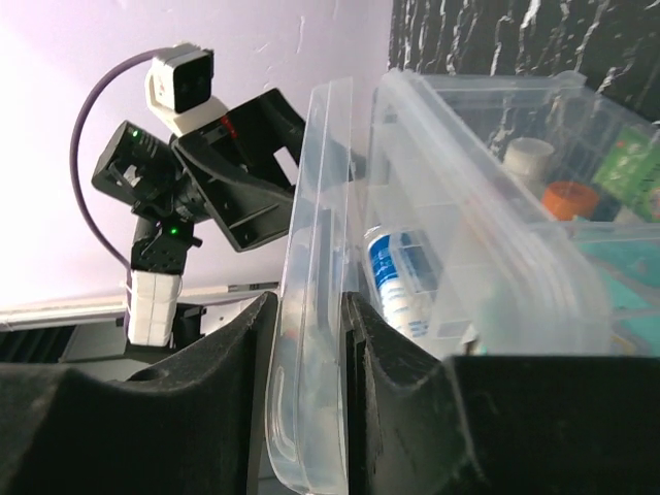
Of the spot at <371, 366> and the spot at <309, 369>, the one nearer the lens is the spot at <371, 366>.
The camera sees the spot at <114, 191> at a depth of 0.378 m.
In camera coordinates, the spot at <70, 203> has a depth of 0.787 m.
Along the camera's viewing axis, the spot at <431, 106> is 0.195 m out.
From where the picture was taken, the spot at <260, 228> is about 0.320 m away.
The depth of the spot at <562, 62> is 0.271 m.
